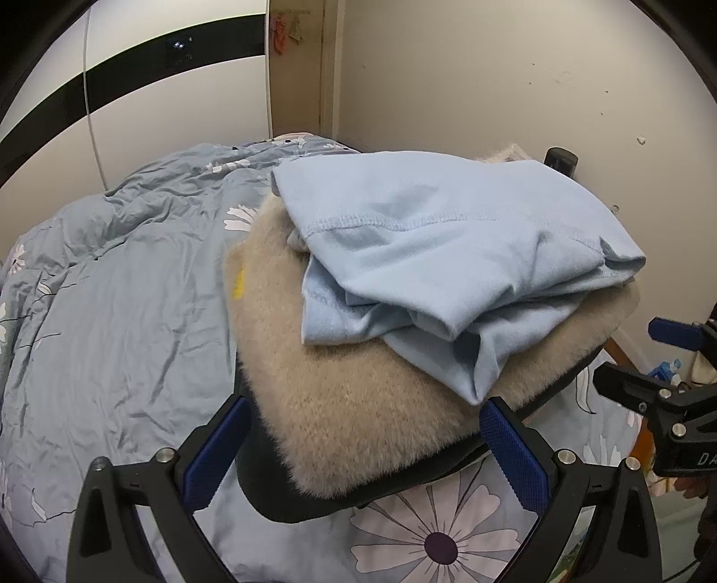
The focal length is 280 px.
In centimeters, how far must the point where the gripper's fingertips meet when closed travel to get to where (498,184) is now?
15.9

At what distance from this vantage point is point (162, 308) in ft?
1.349

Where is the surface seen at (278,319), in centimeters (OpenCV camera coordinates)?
(-3.5, 0.2, 11.2)

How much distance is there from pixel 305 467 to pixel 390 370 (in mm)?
48

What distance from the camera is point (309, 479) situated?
3.43 inches

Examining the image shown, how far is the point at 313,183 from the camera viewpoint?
139 millimetres

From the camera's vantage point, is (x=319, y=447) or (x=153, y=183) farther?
(x=153, y=183)

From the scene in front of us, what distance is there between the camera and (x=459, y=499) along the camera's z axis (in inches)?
10.05

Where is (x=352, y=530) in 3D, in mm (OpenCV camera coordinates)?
(-11, 238, 235)

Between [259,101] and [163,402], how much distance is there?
159.1 cm

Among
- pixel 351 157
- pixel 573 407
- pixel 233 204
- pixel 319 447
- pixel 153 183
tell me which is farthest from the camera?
pixel 153 183

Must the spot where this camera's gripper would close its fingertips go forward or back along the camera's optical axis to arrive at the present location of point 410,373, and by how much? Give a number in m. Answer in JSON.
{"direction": "back", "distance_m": 0.029}

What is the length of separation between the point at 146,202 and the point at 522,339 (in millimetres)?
907

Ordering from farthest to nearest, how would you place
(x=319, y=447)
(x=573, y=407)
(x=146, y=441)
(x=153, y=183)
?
(x=153, y=183) > (x=573, y=407) > (x=146, y=441) > (x=319, y=447)

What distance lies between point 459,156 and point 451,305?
193.7 centimetres

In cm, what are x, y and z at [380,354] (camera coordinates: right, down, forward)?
(0.7, 1.5, 10.5)

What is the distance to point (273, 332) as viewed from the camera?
108mm

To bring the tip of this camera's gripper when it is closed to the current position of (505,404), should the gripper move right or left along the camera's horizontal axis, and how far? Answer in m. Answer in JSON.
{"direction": "right", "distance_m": 0.057}

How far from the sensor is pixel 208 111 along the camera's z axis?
1.013 meters

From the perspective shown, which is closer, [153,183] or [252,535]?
[252,535]

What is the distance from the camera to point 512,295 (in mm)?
90

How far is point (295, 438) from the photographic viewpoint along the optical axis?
0.282 ft

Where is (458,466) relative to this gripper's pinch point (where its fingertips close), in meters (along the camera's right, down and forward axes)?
(0.080, 0.091, 0.062)

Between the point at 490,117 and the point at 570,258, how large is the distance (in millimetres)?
1710

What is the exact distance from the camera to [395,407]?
0.096 m

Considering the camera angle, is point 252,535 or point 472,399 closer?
point 472,399

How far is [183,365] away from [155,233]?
444mm
